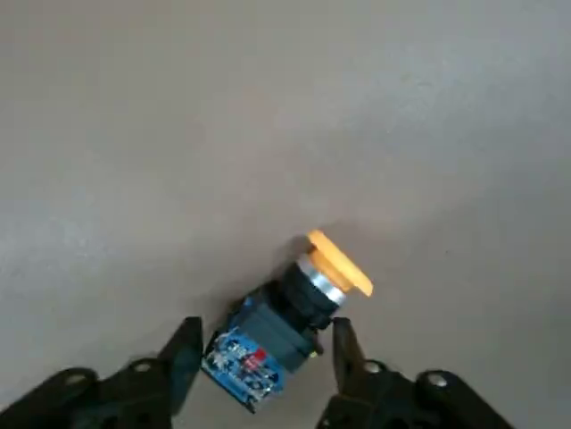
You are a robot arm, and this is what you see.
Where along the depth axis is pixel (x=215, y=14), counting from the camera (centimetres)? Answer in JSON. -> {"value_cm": 15.5}
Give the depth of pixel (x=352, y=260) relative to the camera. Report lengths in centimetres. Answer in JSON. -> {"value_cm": 16.8}
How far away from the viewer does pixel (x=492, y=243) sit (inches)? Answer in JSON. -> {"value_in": 6.8}
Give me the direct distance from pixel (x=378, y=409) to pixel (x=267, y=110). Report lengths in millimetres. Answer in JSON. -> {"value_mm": 127}
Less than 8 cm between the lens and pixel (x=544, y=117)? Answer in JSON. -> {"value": false}
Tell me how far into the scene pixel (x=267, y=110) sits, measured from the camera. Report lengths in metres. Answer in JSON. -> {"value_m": 0.159}
